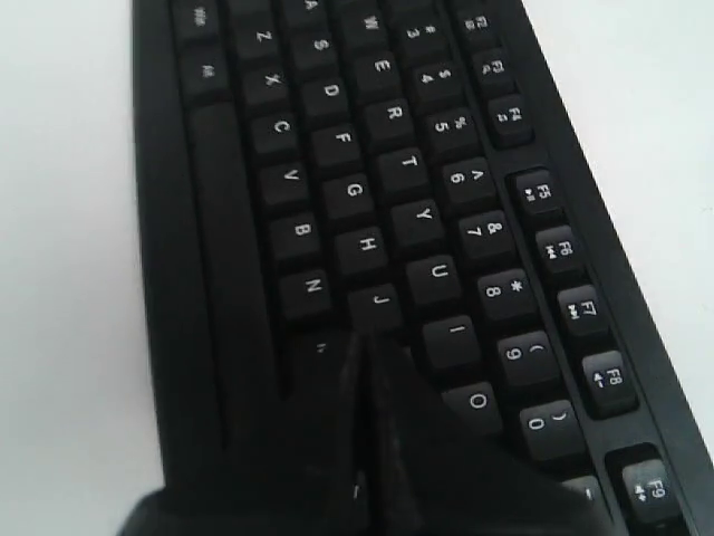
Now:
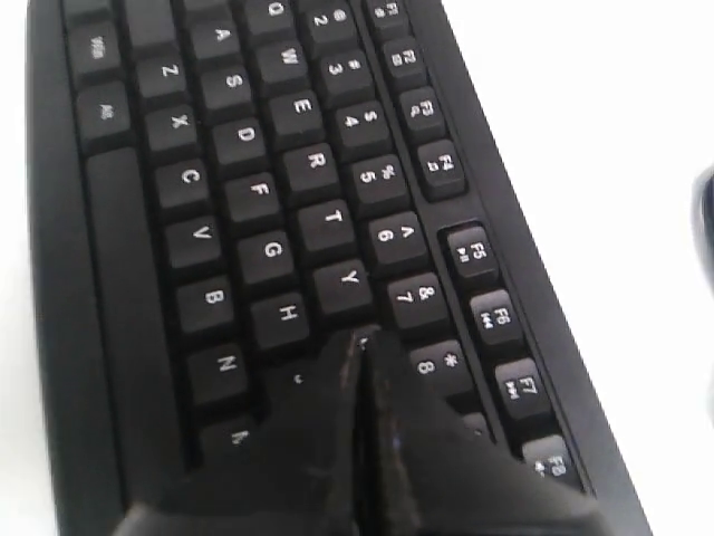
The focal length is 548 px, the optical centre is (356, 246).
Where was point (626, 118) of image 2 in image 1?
[686, 83]
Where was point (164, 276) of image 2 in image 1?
[258, 211]
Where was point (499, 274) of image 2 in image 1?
[562, 211]
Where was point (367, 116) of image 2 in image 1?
[442, 74]
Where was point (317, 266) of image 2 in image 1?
[394, 204]
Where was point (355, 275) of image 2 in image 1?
[429, 212]
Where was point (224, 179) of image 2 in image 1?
[311, 129]
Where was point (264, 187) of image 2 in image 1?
[347, 135]
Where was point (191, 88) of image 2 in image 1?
[282, 52]
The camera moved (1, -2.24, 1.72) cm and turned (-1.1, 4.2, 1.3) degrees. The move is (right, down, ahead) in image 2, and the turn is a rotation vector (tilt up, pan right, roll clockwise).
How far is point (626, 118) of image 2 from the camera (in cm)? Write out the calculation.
Match in image 1: (686, 83)
Lens distortion: small
With the camera's turn undone = (686, 83) rotated by (1.1, -4.2, -1.3) degrees = (632, 71)
Parallax in y = 71 - 118 = -47 px
Pixels from centre = 71 - 246 = -175 px
Depth = (focal length * move down - pixels from centre * move ahead) / parallax = (548 * (-2.24) - (-175) * 1.72) / (-47) = (-1227.52 - (-301)) / (-47) = -926.52 / (-47) = 19.7 cm
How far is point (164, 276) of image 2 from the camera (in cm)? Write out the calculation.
Match in image 1: (258, 211)
Lens distortion: small
With the camera's turn undone = (258, 211) rotated by (1.1, -4.2, -1.3) degrees = (215, 203)
Parallax in y = 203 - 276 = -73 px
Pixels from centre = 203 - 246 = -43 px
Depth = (focal length * move down - pixels from centre * move ahead) / parallax = (548 * (-2.24) - (-43) * 1.72) / (-73) = (-1227.52 - (-73.96)) / (-73) = -1153.56 / (-73) = 15.8 cm
